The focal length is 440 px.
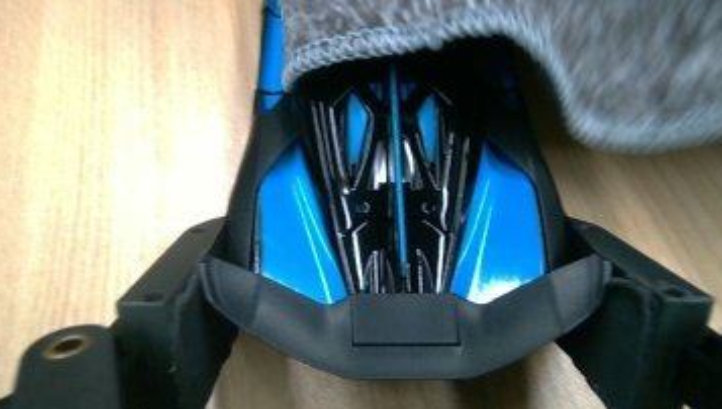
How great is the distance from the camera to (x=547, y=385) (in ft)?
0.321

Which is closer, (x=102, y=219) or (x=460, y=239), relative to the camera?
(x=460, y=239)

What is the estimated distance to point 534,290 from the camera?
0.071 metres

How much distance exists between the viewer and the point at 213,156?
0.122 meters

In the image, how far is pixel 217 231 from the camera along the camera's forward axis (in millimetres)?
81

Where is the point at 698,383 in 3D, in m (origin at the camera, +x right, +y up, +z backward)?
(0.047, -0.025, -0.061)

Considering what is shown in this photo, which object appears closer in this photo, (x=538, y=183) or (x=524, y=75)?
(x=538, y=183)

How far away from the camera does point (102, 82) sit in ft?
0.437

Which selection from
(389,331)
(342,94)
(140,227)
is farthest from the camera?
(140,227)

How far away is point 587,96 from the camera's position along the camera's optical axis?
100 mm

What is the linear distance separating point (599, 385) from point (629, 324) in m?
0.014

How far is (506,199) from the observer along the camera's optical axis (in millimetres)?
83

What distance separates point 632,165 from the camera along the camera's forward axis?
4.91 inches

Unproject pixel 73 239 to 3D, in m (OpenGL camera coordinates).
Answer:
(-0.073, -0.009, -0.110)

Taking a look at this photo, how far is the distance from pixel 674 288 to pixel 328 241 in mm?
54

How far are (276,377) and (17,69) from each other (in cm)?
12.6

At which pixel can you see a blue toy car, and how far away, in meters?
[399,231], 0.079 meters
